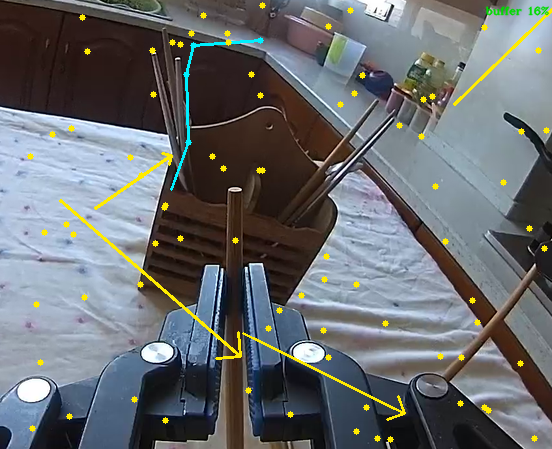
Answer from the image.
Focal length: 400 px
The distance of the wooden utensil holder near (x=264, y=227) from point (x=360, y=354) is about 18.6 centimetres.
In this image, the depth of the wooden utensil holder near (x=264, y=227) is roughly 33.1 centimetres.
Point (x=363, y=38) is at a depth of 169.9 centimetres.
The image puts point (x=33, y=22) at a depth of 97.7 centimetres.
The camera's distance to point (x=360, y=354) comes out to 40.7 centimetres.
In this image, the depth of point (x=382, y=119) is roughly 111.9 centimetres.
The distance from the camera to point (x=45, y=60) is 107.2 centimetres.
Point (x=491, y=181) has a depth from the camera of 89.4 centimetres.
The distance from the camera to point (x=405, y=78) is 145.0 centimetres.
